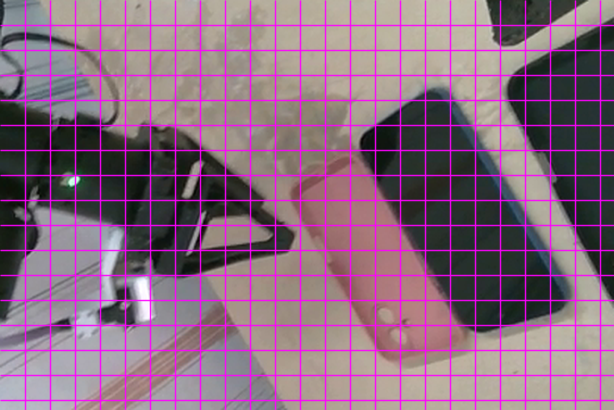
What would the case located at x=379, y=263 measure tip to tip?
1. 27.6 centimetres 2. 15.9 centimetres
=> 2. 15.9 centimetres
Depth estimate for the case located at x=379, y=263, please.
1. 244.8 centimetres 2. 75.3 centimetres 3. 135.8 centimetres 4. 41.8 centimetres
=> 4. 41.8 centimetres
